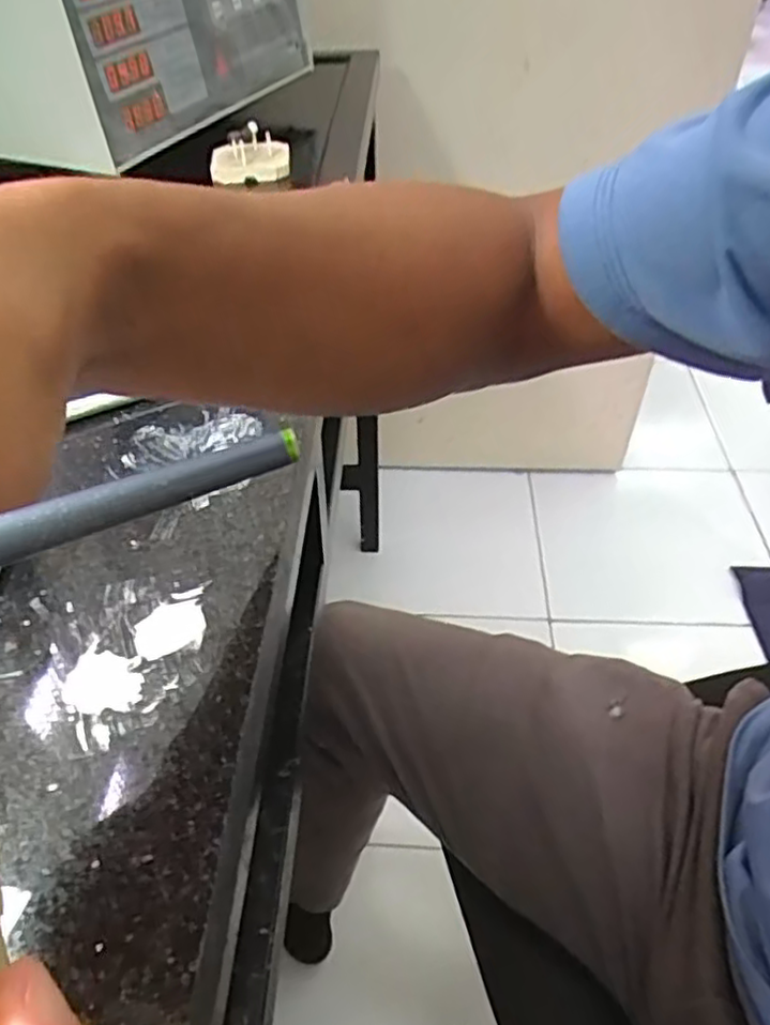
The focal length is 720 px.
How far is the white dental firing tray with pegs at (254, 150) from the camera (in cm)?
62.5
